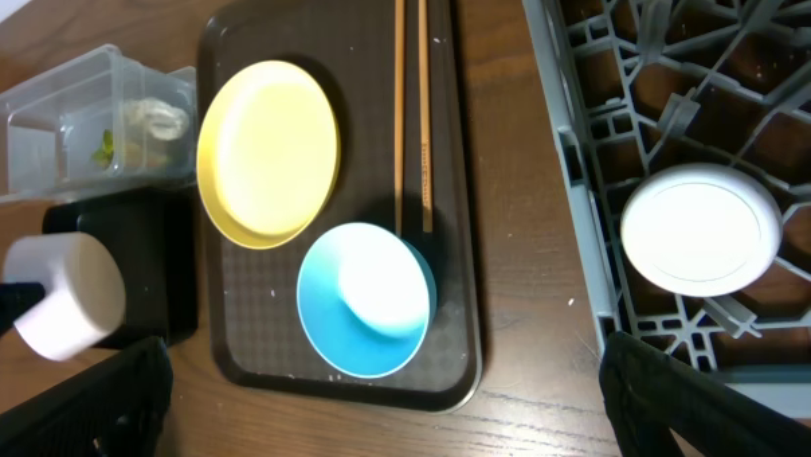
In image terms, is the yellow plate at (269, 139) left of the end effector? True or false? -> true
What is the depth gap between the gripper fingertips and the yellow plate, along the approach direction only? A rough figure will do. -> The forward offset of the yellow plate from the gripper's fingertips along the gripper's axis is 14 inches.
